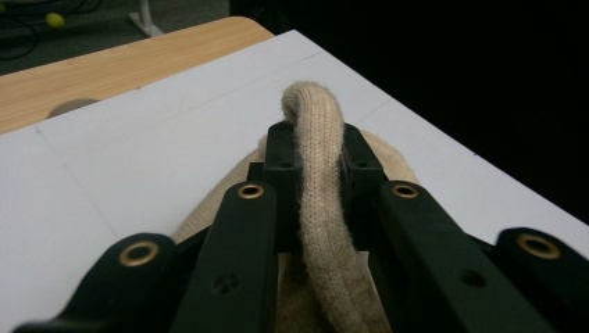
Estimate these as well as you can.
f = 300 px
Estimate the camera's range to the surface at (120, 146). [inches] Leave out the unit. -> 8.9
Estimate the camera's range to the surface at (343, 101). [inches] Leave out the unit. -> 12.1
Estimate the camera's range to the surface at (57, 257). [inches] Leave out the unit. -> 6.7
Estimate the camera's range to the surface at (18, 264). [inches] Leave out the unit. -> 6.5
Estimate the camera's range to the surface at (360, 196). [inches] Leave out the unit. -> 3.5
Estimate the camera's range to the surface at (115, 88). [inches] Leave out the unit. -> 11.3
